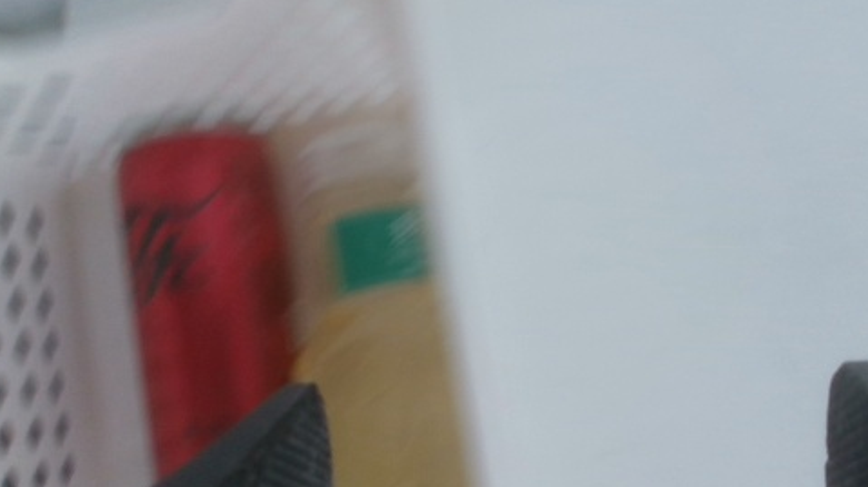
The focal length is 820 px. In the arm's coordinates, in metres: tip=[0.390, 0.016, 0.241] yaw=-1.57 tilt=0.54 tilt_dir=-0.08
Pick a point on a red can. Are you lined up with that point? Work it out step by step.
Red can: pixel (198, 189)
Spot straight below the gripper: (550, 398)
Offset right in the image ≈ -0.119 m
Offset up in the image ≈ 0.074 m
Image right, in the arm's axes = (cos(yaw), sin(yaw)) = (cos(-1.57), sin(-1.57)) = (0.001, -1.000)
Image up, in the arm's axes = (-sin(yaw), cos(yaw)) = (1.000, 0.001)
Move = offset right × image right + offset up × image up = -0.119 × (0.001, -1.000) + 0.074 × (1.000, 0.001) = (0.074, 0.119) m
Goal = tip + move = (0.390, 0.016) + (0.074, 0.119) = (0.464, 0.135) m
Length of the move = √(0.074² + 0.119²) = 0.140 m
Lined up (within 0.02 m)? 0.140 ≥ 0.02, so no
